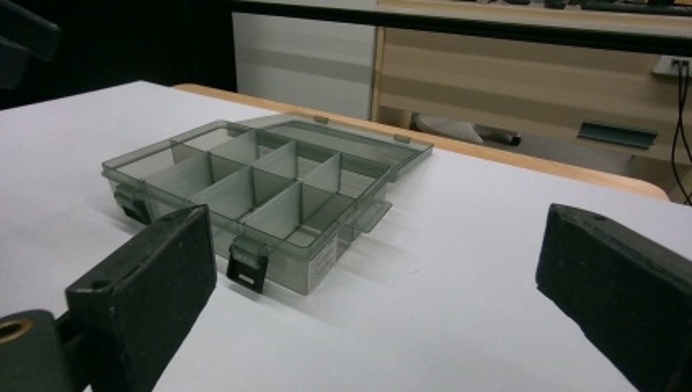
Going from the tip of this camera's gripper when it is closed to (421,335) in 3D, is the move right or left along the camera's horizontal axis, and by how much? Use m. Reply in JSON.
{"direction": "right", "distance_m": 0.035}

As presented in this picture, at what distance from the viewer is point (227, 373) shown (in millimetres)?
177

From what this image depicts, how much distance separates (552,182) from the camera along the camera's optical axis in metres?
0.37

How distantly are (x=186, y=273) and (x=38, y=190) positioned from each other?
1.107 ft

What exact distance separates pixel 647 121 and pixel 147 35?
1.51 m

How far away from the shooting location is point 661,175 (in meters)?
1.21

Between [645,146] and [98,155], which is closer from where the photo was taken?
[98,155]

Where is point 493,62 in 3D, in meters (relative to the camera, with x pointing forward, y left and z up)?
(1.228, -0.516, 0.461)

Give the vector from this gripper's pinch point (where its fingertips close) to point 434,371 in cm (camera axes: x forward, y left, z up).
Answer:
(7.0, -3.8, -8.5)

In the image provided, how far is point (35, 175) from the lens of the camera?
1.108 ft

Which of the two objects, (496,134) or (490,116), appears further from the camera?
(496,134)

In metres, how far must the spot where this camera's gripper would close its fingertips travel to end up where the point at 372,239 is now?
0.17

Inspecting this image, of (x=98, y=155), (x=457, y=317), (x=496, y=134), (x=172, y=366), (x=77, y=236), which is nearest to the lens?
(x=172, y=366)

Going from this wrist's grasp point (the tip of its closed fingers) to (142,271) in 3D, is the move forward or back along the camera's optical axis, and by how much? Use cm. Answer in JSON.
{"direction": "back", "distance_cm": 4.9}

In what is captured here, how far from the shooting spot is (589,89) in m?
1.14

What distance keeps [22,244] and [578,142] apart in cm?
144.4

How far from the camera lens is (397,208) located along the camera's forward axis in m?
0.32

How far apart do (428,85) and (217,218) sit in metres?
1.30

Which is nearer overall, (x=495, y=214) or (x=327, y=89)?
(x=495, y=214)

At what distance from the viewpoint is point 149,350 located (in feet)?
0.21

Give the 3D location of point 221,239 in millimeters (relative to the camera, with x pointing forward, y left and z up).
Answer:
(235, 82, -29)

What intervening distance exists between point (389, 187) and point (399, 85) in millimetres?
1180

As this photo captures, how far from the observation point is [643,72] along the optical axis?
1.05 m

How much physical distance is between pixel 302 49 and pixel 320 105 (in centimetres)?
24.7

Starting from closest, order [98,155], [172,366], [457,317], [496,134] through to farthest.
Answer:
[172,366], [457,317], [98,155], [496,134]

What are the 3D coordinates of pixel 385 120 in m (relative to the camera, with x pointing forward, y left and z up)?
(1.582, -0.181, 0.336)

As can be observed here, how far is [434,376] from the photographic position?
0.18 metres
